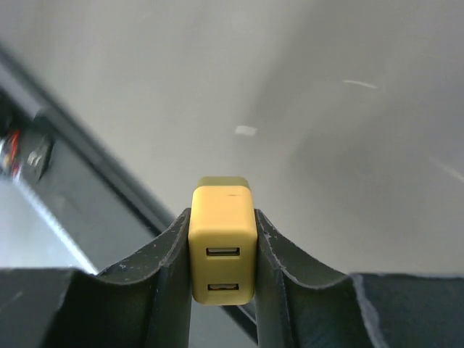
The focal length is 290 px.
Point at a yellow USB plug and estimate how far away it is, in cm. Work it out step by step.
Position in the image: (222, 235)
Edges: (188, 241), (256, 241)
Span in pixels = 256 − 188 = 68 px
Physical span ≈ 2.5 cm
Distance = focal length × physical span / span in pixels = 290 × 2.5 / 68 = 10.7 cm
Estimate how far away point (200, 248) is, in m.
0.093
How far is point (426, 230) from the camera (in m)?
0.185
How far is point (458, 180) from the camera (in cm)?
17.1
